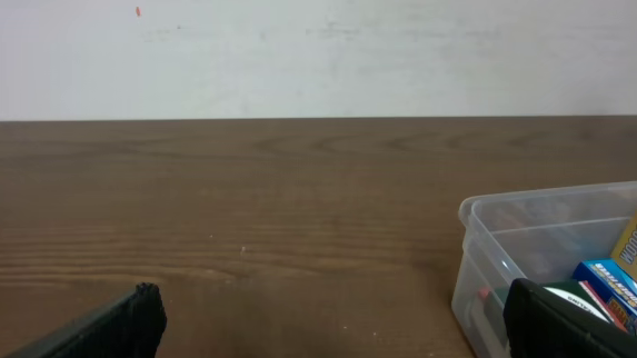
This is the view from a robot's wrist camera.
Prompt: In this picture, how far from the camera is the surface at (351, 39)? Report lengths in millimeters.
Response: 548 millimeters

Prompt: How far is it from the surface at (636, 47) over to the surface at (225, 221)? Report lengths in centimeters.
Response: 72.1 centimeters

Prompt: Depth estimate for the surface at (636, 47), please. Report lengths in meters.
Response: 0.590 meters

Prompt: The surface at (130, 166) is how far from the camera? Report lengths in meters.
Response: 0.471 meters

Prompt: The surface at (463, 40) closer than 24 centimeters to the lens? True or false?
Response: false

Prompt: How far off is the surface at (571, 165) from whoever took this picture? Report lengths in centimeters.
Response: 49.9 centimeters

